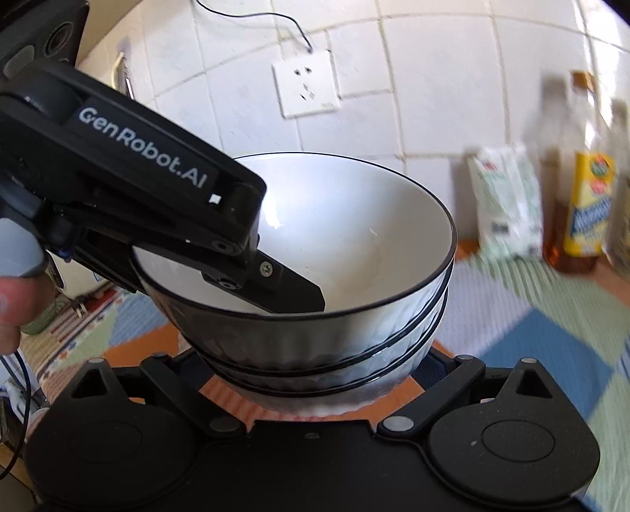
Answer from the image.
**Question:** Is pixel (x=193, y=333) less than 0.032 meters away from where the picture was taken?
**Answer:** no

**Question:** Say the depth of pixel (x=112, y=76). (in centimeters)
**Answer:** 41.0 centimeters

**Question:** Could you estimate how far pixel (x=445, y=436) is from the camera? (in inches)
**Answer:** 2.0 inches

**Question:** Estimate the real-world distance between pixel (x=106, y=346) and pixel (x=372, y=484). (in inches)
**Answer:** 16.7 inches

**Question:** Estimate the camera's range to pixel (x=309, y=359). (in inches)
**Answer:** 2.6 inches

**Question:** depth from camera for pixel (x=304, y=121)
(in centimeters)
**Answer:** 39.2 centimeters

